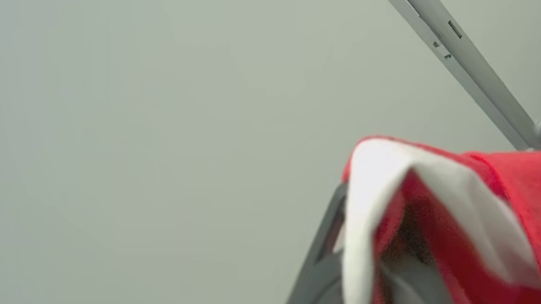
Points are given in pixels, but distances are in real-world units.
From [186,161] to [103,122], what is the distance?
0.090 m

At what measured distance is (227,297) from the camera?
0.516 meters

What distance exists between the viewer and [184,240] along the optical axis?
0.506 m

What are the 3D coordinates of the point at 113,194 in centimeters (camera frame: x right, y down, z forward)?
(-15.4, 4.3, 48.4)

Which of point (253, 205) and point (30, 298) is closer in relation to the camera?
point (30, 298)

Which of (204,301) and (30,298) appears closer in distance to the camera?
(30,298)

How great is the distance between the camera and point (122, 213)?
19.10 inches

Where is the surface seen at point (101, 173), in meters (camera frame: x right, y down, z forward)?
(-0.165, 0.022, 0.482)

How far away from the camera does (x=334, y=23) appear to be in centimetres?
62.4

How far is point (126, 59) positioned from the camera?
505mm

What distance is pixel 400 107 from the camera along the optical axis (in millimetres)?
650

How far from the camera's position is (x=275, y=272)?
0.542 m

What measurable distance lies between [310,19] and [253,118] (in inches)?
6.40

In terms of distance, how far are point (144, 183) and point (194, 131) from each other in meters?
0.078

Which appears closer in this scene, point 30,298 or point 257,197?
point 30,298

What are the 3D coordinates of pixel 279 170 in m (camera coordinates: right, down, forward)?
(0.013, 0.022, 0.562)

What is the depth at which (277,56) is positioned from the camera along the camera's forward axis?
58.1 centimetres

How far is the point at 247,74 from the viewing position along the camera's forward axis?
562mm

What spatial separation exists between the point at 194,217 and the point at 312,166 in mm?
162

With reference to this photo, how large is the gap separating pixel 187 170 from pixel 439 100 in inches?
15.98
